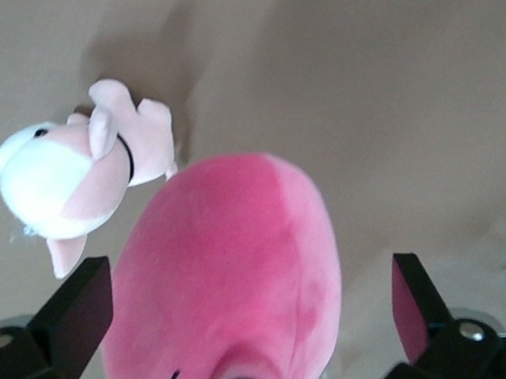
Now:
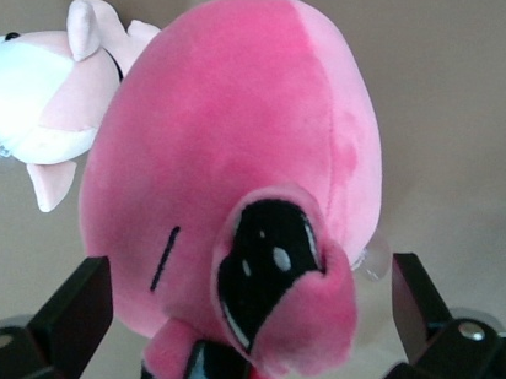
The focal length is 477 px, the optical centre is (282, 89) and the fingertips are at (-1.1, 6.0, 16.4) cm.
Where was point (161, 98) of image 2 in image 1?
[169, 263]
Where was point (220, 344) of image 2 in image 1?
out of view
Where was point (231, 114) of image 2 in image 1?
[223, 288]
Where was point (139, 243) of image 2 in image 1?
[149, 376]
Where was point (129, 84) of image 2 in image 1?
[144, 239]
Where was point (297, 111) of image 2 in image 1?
[273, 287]
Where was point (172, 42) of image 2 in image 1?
[179, 206]
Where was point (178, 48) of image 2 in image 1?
[184, 216]
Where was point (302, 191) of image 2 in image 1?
[270, 370]
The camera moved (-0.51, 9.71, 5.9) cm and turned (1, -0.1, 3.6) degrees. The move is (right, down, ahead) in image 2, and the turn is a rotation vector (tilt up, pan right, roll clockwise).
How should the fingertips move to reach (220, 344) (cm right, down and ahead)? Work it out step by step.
In image 1: out of view, so can't triangulate
Depth ≈ 14.6 cm
Right of the camera = (x - centre x) · depth / focal length = (220 - 282) · 14.6 / 477 = -1.9 cm
Down from the camera = (y - centre y) · depth / focal length = (344 - 89) · 14.6 / 477 = 7.8 cm
Offset = (right, down, depth) - fingertips = (-1.9, 7.8, 14.6) - (-1.1, 6.0, 16.4) = (-0.8, 1.8, -1.8) cm
Is that point where the fingertips would close? maybe
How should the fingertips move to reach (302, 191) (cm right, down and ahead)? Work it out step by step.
In image 1: (270, 370)
Lens distortion: small
Without the rotation = (270, 370) rotated by (-1, 0.1, -3.6) degrees = (289, 382)
Shift in y = 382 - 191 = 191 px
Pixels from centre = 382 - 89 = 293 px
Depth = (focal length · move down - pixels from centre · move ahead) / shift = (477 · 9.71 - 293 · 5.9) / 191 = (4631.67 - 1728.7) / 191 = 2902.97 / 191 = 15.2 cm
Right of the camera = (x - centre x) · depth / focal length = (302 - 282) · 15.2 / 477 = 0.6 cm
Down from the camera = (y - centre y) · depth / focal length = (191 - 89) · 15.2 / 477 = 3.3 cm
Offset = (right, down, depth) - fingertips = (0.6, 3.3, 15.2) - (-1.1, 6.0, 16.4) = (1.7, -2.7, -1.2) cm
Is that point where the fingertips would close? no
